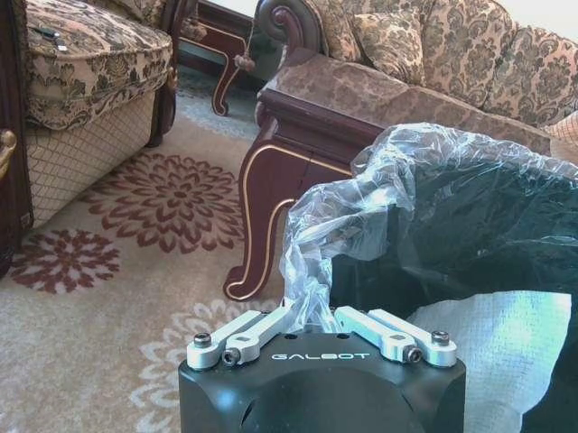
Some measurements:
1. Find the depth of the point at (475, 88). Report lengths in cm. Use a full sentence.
Looking through the camera, the point at (475, 88) is about 209.1 centimetres away.
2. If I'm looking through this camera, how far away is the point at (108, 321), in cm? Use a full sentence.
The camera is separated from the point at (108, 321) by 70.8 centimetres.
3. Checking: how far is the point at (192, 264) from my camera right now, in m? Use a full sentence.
The point at (192, 264) appears at a camera distance of 0.906 metres.
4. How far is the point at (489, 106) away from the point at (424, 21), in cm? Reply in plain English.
Straight-line distance, the point at (489, 106) to the point at (424, 21): 64.0 centimetres.
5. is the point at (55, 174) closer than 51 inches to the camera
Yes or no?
Yes
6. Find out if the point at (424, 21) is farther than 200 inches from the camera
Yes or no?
No
